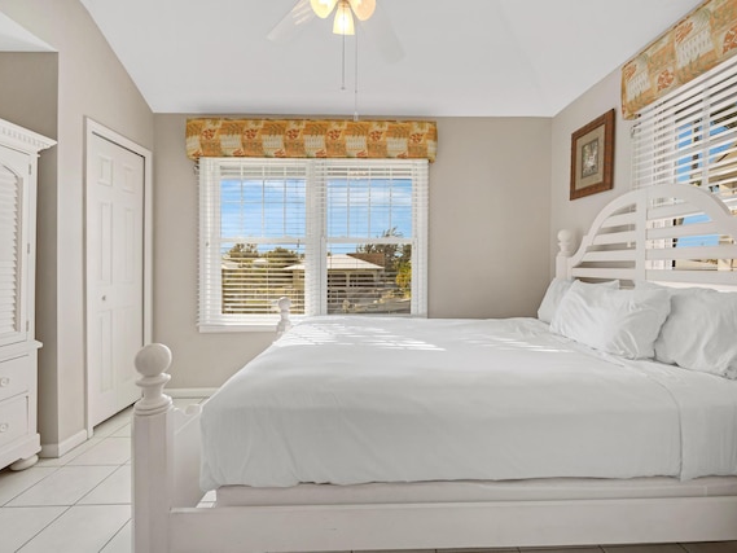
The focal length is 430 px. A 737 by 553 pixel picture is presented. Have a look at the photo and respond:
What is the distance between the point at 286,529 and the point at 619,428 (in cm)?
107

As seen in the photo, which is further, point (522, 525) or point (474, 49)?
point (474, 49)

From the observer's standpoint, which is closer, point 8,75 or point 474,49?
point 8,75

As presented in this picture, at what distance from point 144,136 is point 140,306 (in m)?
1.34

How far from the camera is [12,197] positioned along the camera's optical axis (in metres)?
2.23

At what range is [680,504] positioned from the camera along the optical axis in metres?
1.33

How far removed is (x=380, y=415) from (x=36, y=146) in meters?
2.38

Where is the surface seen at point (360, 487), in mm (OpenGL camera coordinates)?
(-23, -657, -1331)

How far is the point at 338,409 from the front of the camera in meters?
1.33

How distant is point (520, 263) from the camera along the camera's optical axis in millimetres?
3572

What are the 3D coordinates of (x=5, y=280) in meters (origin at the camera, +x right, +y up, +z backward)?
(-1.84, -0.02, -2.21)

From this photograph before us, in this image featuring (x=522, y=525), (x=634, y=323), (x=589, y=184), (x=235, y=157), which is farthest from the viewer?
(x=235, y=157)

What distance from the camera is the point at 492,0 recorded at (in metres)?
2.72

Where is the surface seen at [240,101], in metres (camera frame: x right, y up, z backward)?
(-1.02, 1.39, -3.41)

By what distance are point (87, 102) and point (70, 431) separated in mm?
2051

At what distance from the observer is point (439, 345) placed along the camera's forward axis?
2.03 m

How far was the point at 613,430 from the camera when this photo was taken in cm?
132

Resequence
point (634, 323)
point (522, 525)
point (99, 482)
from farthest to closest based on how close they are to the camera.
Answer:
point (99, 482) > point (634, 323) > point (522, 525)

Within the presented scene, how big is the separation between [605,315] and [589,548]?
953mm

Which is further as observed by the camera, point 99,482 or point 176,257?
point 176,257

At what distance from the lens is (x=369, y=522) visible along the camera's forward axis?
1.30 meters

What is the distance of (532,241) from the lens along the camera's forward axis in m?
3.56

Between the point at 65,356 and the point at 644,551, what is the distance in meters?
3.05
